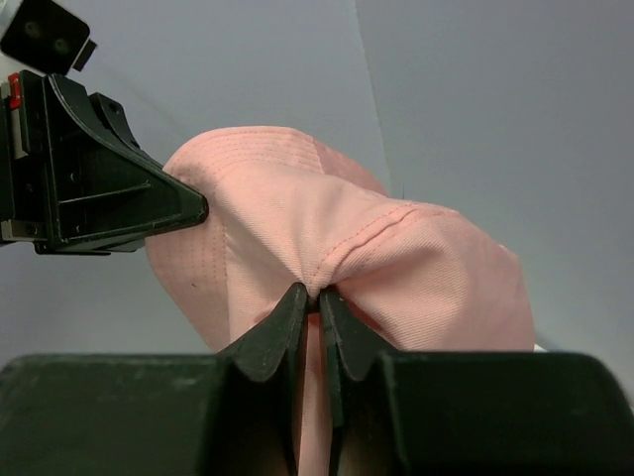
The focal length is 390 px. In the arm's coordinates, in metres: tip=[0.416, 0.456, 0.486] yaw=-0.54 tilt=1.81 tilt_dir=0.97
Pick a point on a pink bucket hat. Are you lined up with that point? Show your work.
Pink bucket hat: pixel (300, 213)
Spot straight below the gripper: (307, 285)
Offset right in the image ≈ 0.003 m
Offset up in the image ≈ 0.016 m
Image right, in the arm's axes = (cos(yaw), sin(yaw)) = (cos(-0.54), sin(-0.54)) = (0.858, -0.514)
Image up, in the arm's axes = (-sin(yaw), cos(yaw)) = (0.514, 0.858)
Move = offset right × image right + offset up × image up = 0.003 × (0.858, -0.514) + 0.016 × (0.514, 0.858) = (0.011, 0.012) m
Target = tip + move = (0.416, 0.456) + (0.011, 0.012) = (0.427, 0.468) m
Distance to move = √(0.011² + 0.012²) = 0.016 m
Lined up (within 0.02 m)? 0.016 < 0.02, so yes
